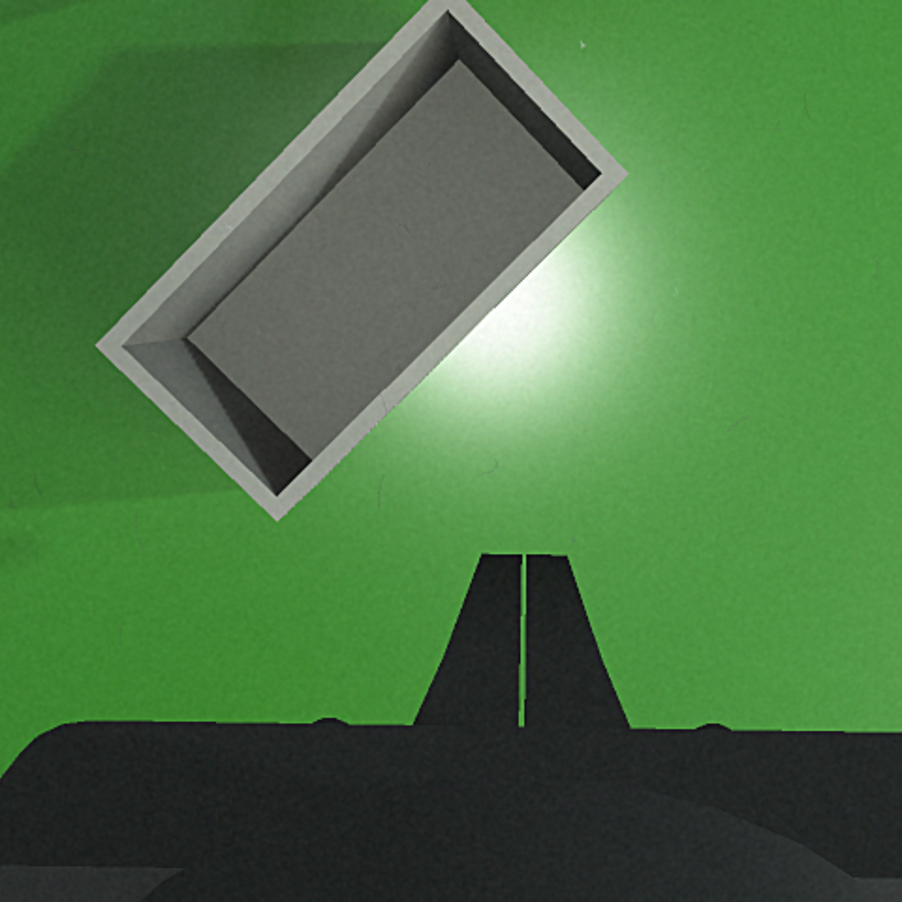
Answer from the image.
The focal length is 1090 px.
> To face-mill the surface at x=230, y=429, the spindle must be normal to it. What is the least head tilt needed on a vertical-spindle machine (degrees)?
90
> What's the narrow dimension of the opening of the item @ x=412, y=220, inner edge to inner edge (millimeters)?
37
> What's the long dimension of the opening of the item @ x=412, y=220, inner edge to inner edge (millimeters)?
80
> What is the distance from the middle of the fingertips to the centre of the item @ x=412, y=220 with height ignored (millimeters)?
56
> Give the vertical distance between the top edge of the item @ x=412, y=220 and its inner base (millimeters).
38
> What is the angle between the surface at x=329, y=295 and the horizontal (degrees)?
0
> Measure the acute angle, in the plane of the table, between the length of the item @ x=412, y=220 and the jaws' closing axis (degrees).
45
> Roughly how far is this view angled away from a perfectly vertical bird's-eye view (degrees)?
9
